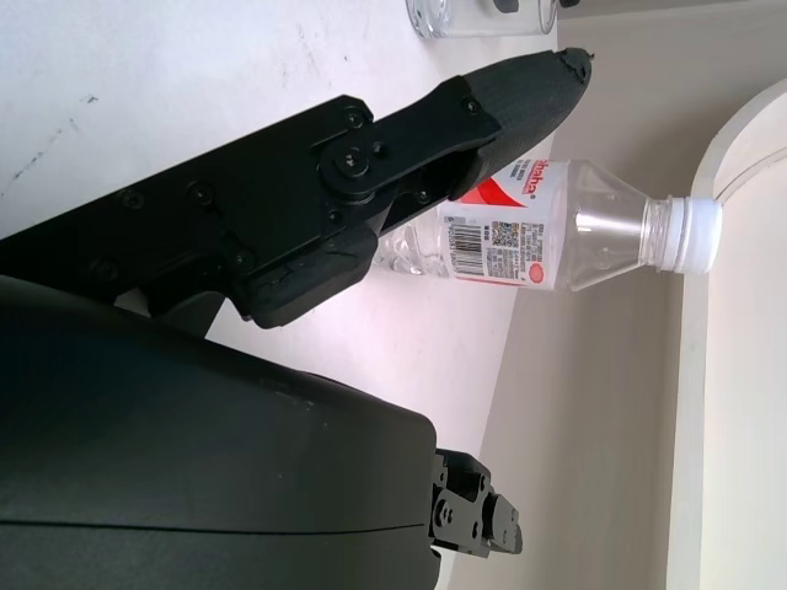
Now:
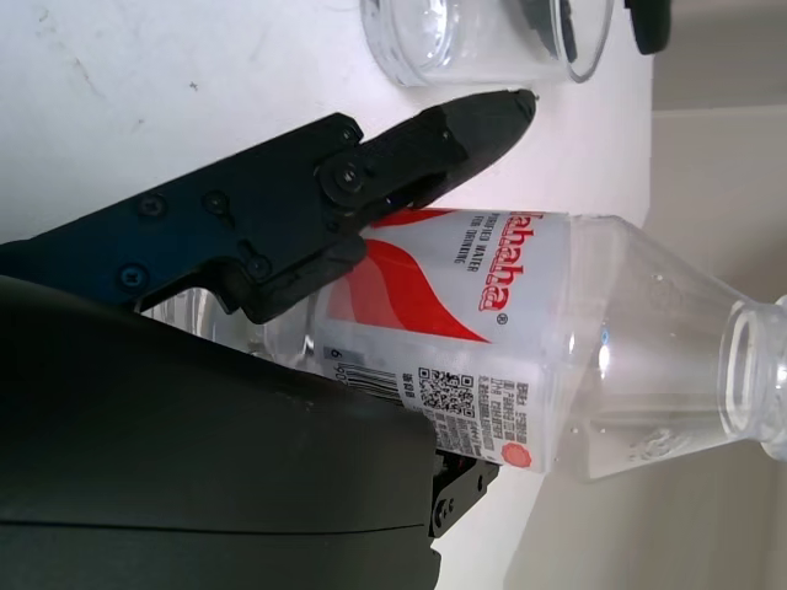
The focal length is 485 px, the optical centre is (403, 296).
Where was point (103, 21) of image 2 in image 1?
[317, 27]
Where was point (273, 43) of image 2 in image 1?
[371, 23]
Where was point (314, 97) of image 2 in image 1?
[388, 55]
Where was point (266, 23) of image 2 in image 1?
[368, 11]
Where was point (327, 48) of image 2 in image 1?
[391, 20]
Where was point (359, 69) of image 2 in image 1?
[404, 31]
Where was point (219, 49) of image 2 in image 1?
[353, 33]
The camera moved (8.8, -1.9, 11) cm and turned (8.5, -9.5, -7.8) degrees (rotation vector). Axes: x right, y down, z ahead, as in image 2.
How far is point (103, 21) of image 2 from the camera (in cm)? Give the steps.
In image 1: (317, 27)
Lens distortion: small
Corrected for the turn = (317, 27) rotated by (-8.5, 9.5, 7.8) degrees = (431, 113)
Shift in x = 431 - 103 = 328 px
Pixels from centre = 431 - 403 = 28 px
Depth = (focal length * move right - pixels from centre * move ahead) / shift = (485 * 8.8 - 28 * 11) / 328 = (4268 - 308) / 328 = 3960 / 328 = 12.1 cm
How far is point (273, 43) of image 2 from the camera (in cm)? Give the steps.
In image 1: (371, 23)
Lens distortion: small
Corrected for the turn = (371, 23) rotated by (-8.5, 9.5, 7.8) degrees = (481, 113)
Shift in x = 481 - 273 = 208 px
Pixels from centre = 481 - 403 = 78 px
Depth = (focal length * move right - pixels from centre * move ahead) / shift = (485 * 8.8 - 78 * 11) / 208 = (4268 - 858) / 208 = 3410 / 208 = 16.4 cm
